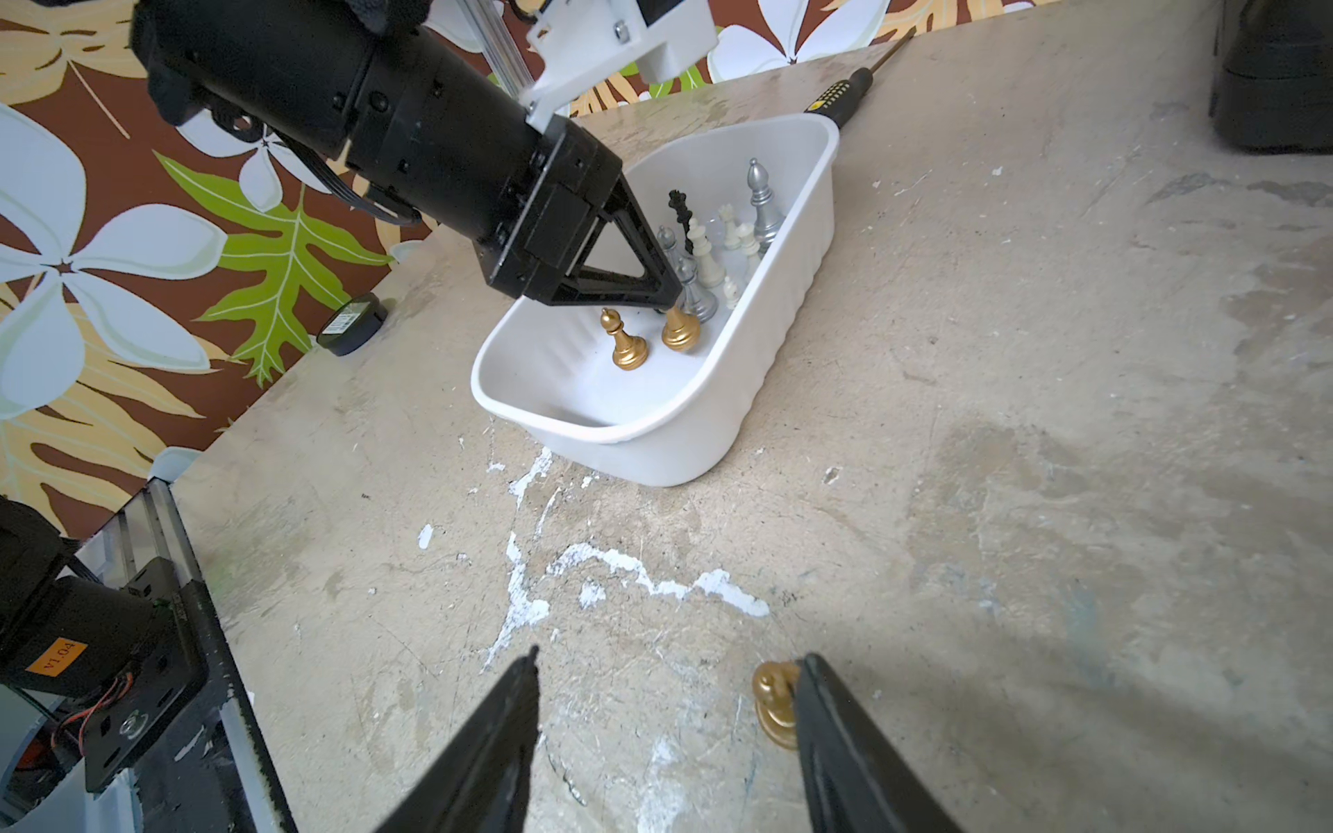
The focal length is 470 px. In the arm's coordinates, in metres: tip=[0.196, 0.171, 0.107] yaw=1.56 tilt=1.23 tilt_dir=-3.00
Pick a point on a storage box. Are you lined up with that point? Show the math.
Storage box: at (722, 434)
Spot straight below the gripper: (779, 763)
Offset right in the picture ~ -0.003 m
Offset up in the picture ~ 0.122 m
Picture right, in the arm's axes = (cos(yaw), sin(yaw)) = (cos(1.56), sin(1.56)) = (0.011, 1.000)
Picture up, in the arm's axes = (-sin(yaw), cos(yaw)) = (-1.000, 0.011)
Move = offset right * picture right + offset up * picture up = -0.003 * (0.011, 1.000) + 0.122 * (-1.000, 0.011) = (-0.122, -0.002) m
Goal = tip + move = (0.196, 0.171) + (-0.122, -0.002) = (0.074, 0.169) m
Distance to move = sqrt((-0.122)**2 + (-0.002)**2) = 0.122 m
Lined up (within 0.02 m)? 0.122 >= 0.02, so no
